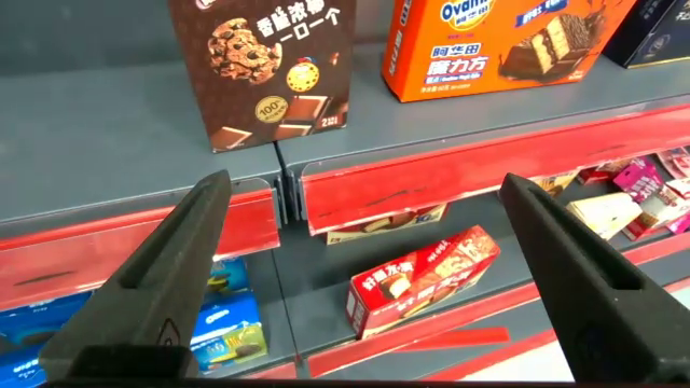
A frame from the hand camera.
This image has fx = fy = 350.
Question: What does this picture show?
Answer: It shows boxes of packaged snacks on dark grey store shelves with red edge strips, with two black gripper fingers in the foreground.

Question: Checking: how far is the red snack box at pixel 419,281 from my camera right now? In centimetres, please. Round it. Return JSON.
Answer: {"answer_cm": 39}

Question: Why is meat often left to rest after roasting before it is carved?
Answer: Resting helps the meat keep more of its juices when it is cut.

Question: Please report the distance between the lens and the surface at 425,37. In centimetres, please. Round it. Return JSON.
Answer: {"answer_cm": 21}

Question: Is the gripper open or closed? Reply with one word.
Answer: Open

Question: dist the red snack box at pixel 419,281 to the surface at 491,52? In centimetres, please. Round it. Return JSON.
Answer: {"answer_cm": 25}

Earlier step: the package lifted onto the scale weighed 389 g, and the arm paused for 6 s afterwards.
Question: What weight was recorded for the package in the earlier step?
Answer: The package weighed 389 g.

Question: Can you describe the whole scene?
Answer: Dark grey shelves with red strips along their front edges hold packaged snacks. A brown box with a cookie picture and an orange box stand on the upper shelf, while a red box and some blue packages sit lower down. Two black gripper fingers reach in from the bottom of the view.

